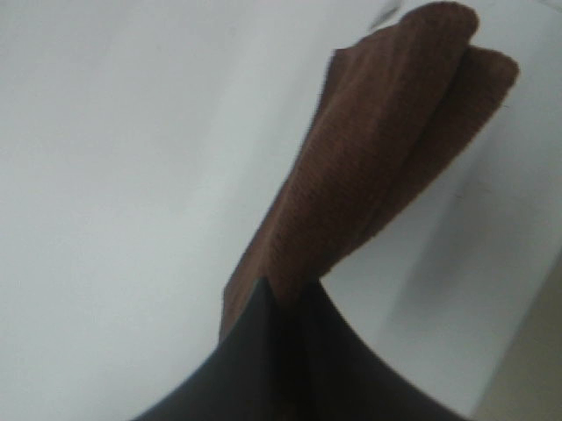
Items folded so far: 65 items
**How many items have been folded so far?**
So far, 65 items have been folded.

**Distance between the point at (550,317) and the towel located at (386,167) please
A rough figure will do.**
About 301 mm.

**What's the camera depth reading for the point at (23,260)? A rough figure will do.**
About 366 mm.

**The point at (543,25) closer than the towel located at (386,167)?**
No.

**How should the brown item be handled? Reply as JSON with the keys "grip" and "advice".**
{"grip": "gentle pinch", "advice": "Hold a fold of the material and move slowly so it does not snag or slip."}

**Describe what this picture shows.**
A blurry close-up shows a dark gripper at the bottom edge and a brown, fabric-like item against a pale surface.

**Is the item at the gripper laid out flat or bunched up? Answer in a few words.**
Bunched up

**Work out how far the point at (550,317) is from the camera's viewpoint. A rough figure will do.**
About 326 mm.

